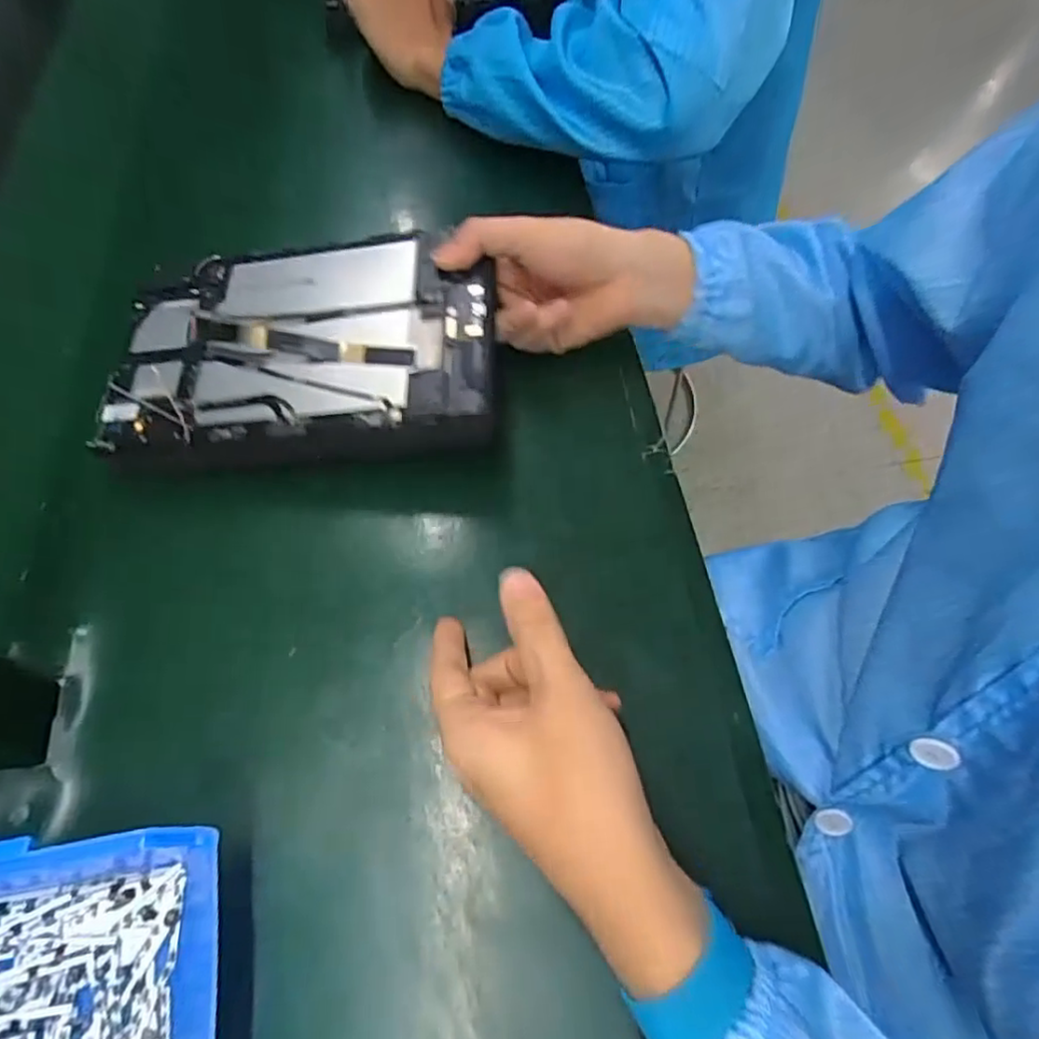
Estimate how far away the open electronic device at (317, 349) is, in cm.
40.5
